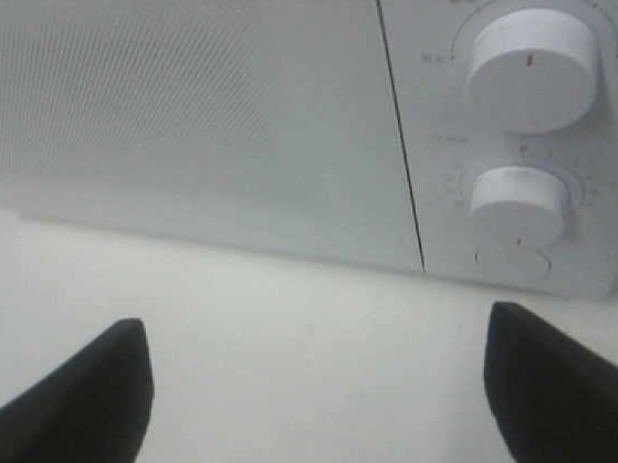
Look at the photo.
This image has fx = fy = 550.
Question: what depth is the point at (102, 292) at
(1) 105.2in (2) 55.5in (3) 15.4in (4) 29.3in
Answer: (3)

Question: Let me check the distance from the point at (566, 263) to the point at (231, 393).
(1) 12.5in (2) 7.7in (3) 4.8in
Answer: (2)

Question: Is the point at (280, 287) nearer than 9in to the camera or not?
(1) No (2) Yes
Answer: (1)

